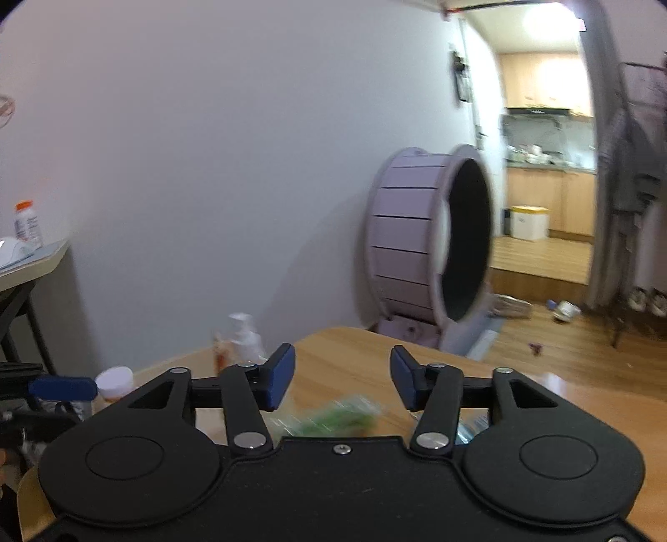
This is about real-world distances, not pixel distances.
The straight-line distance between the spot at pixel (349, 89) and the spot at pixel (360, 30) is 35cm.
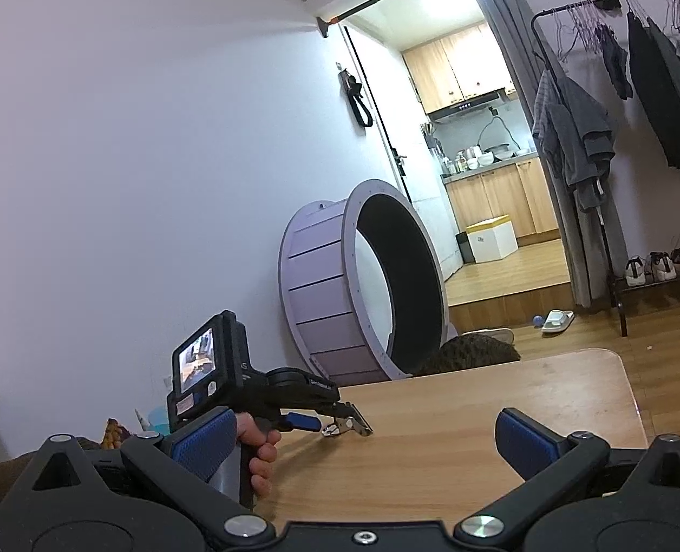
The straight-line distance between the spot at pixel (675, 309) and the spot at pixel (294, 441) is 183cm.
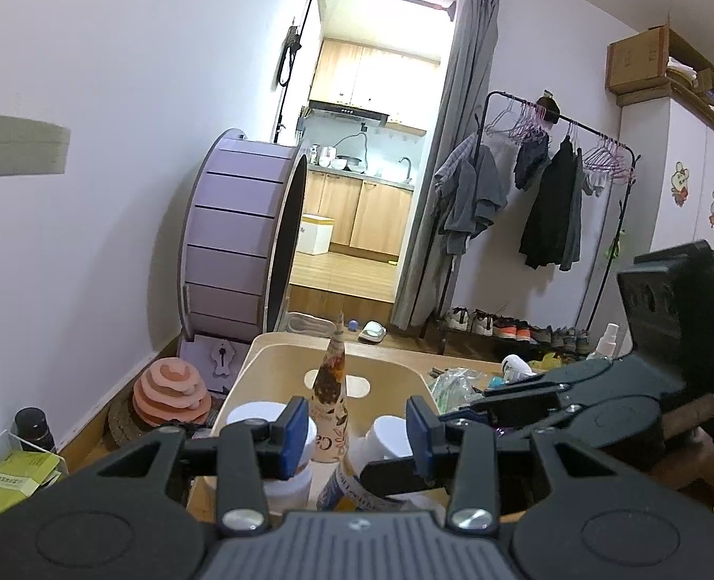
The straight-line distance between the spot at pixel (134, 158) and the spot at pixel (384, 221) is 290cm.
